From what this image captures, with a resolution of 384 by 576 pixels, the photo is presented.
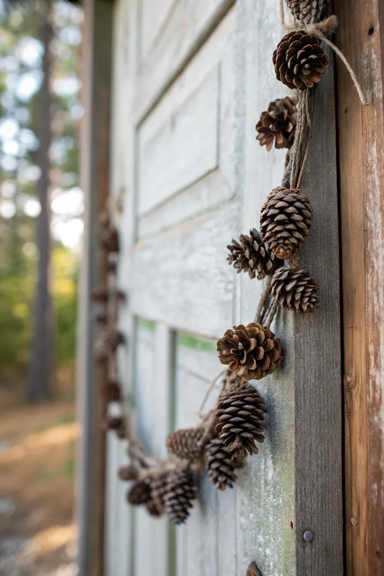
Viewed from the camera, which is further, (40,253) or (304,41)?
(40,253)

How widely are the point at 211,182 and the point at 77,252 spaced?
715 centimetres

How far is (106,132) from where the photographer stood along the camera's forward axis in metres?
1.45

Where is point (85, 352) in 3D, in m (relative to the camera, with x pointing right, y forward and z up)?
(-0.41, 1.47, -0.25)

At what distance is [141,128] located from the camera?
3.49ft

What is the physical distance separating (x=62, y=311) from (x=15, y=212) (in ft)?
6.24

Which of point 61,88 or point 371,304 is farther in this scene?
point 61,88

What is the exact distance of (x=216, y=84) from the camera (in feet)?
1.96

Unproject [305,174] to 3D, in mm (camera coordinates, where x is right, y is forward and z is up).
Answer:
(119, 404, 119)

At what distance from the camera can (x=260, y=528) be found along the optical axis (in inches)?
17.1

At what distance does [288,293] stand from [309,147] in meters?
0.16

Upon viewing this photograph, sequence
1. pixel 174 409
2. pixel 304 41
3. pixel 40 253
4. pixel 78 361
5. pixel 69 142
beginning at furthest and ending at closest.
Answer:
pixel 69 142 → pixel 40 253 → pixel 78 361 → pixel 174 409 → pixel 304 41

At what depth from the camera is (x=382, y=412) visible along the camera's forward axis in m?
0.37

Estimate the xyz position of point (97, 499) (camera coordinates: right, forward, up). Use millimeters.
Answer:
(-339, 1379, -761)

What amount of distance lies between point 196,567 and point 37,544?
2.05 metres

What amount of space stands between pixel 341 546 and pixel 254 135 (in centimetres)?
47

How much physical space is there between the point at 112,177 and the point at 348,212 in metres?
1.17

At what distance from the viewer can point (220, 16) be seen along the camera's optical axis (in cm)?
58

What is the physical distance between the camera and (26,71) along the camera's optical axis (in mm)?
5953

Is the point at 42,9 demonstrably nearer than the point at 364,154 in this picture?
No

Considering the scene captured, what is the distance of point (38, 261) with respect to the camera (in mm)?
5414

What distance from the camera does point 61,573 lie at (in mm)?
1952

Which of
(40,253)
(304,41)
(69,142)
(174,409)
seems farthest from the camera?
(69,142)
